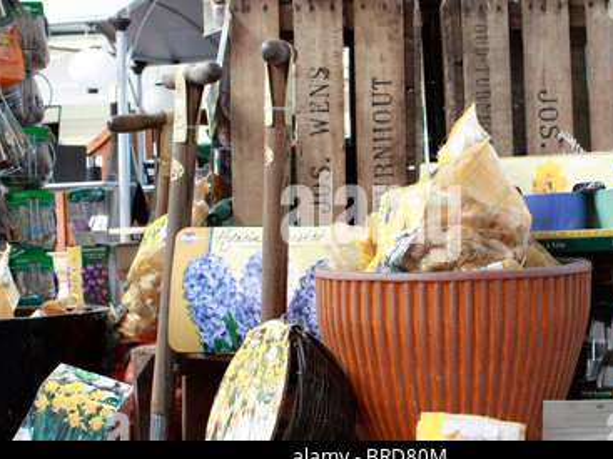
nearer to lens (the cardboard display box at (608, 179) / the ribbed clay pot at (456, 341)): The ribbed clay pot.
lens-to-yellow plastic bag at (453, 212) distance: 1.57 meters.
farther one between point (450, 272) and point (336, 19): Point (336, 19).
distance between point (385, 149) and point (336, 19): 0.28 meters.
farther from viewpoint point (289, 389) vs point (385, 149): Point (385, 149).
